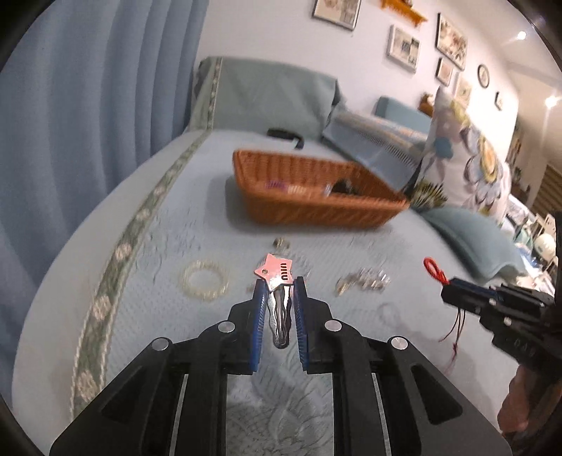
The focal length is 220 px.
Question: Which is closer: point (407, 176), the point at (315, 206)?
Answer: the point at (315, 206)

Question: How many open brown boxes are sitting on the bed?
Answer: There is one open brown box on the bed.

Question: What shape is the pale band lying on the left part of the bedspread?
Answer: A round ring

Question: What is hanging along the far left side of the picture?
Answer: A blue-grey curtain

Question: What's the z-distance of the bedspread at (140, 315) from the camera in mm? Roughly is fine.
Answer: 158mm

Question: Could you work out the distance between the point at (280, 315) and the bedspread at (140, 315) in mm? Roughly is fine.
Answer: 142mm

